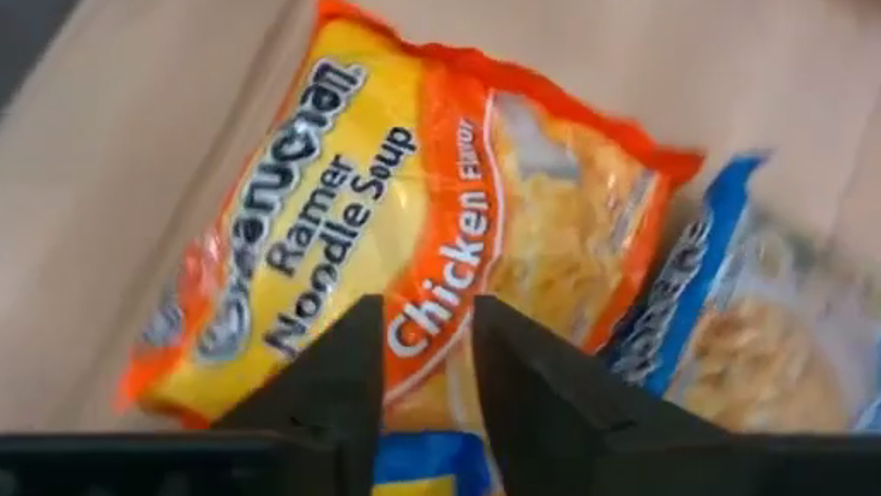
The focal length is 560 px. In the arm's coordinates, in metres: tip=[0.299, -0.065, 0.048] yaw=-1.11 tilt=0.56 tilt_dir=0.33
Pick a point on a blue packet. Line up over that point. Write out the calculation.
Blue packet: at (768, 337)
Spot straight below the gripper: (418, 320)
Offset right in the image ≈ 0.088 m
Offset up in the image ≈ -0.005 m
Image right, in the arm's axes = (cos(yaw), sin(yaw)) = (cos(-1.11), sin(-1.11)) = (0.445, -0.896)
Image up, in the arm's axes = (-sin(yaw), cos(yaw)) = (0.896, 0.445)
Move = offset right × image right + offset up × image up = 0.088 × (0.445, -0.896) + (-0.005) × (0.896, 0.445) = (0.035, -0.081) m
Target = tip + move = (0.299, -0.065) + (0.035, -0.081) = (0.334, -0.146) m
Distance to move = √(0.035² + (-0.081)²) = 0.088 m
Lined up before moving (within 0.02 m)? 0.088 ≥ 0.02, so no
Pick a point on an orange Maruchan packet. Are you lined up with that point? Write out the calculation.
Orange Maruchan packet: at (439, 184)
Spot straight below the gripper: (418, 320)
Offset right in the image ≈ 0.006 m
Offset up in the image ≈ 0.032 m
Image right, in the arm's axes = (cos(yaw), sin(yaw)) = (cos(-1.11), sin(-1.11)) = (0.445, -0.896)
Image up, in the arm's axes = (-sin(yaw), cos(yaw)) = (0.896, 0.445)
Move = offset right × image right + offset up × image up = 0.006 × (0.445, -0.896) + 0.032 × (0.896, 0.445) = (0.031, 0.009) m
Target = tip + move = (0.299, -0.065) + (0.031, 0.009) = (0.330, -0.056) m
Distance to move = √(0.031² + 0.009²) = 0.032 m
Lined up (within 0.02 m)? 0.032 ≥ 0.02, so no
